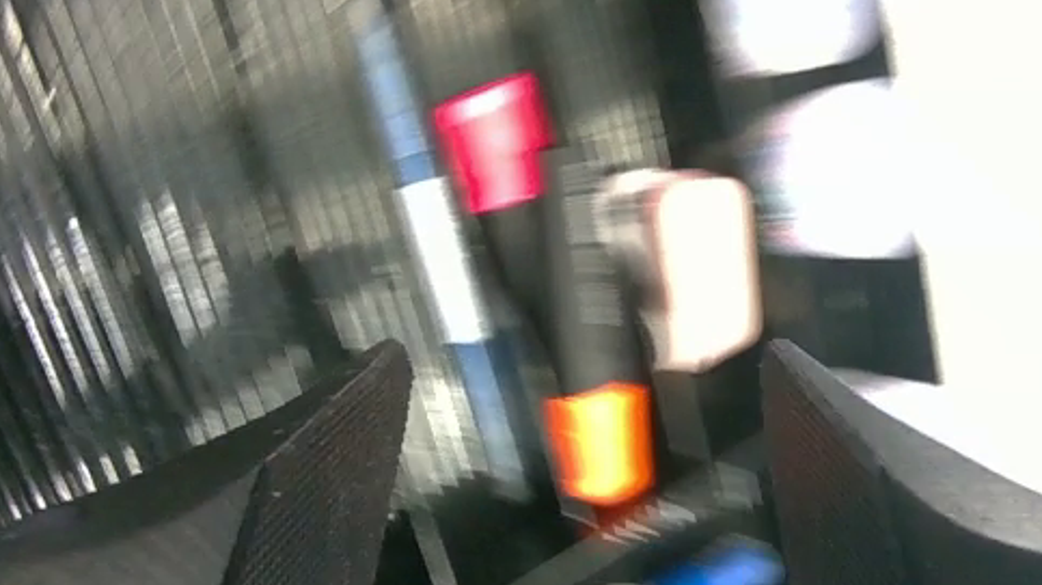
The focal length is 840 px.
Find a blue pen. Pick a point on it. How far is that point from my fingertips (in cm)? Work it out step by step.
Where the fingertips would meet: pixel (575, 400), depth: about 14.8 cm
Blue pen: pixel (482, 350), depth: about 25.6 cm
Forward = object depth - fingertip depth = 25.6 - 14.8 = 10.8 cm
Right of the fingertips: about -3.4 cm
Down from the fingertips: about 0.3 cm
Straight-line distance = sqrt(forward^2 + right^2 + down^2) = sqrt(10.8^2 + (-3.4)^2 + 0.3^2) = 11.3 cm
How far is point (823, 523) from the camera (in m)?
0.107
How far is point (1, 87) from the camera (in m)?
0.192
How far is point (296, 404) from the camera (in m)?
0.114
